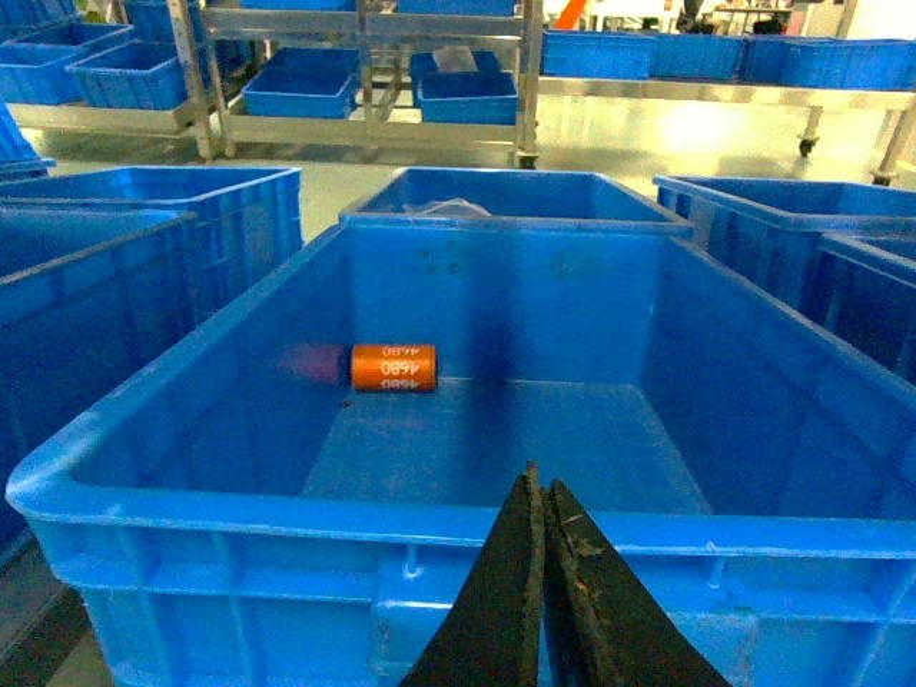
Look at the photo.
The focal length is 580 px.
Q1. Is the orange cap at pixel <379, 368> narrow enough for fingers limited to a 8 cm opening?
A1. yep

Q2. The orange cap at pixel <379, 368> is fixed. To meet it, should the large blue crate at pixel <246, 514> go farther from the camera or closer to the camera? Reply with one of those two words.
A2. farther

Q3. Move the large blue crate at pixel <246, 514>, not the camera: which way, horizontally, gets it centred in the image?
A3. right

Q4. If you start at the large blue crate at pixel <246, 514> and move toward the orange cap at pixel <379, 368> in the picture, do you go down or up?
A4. up

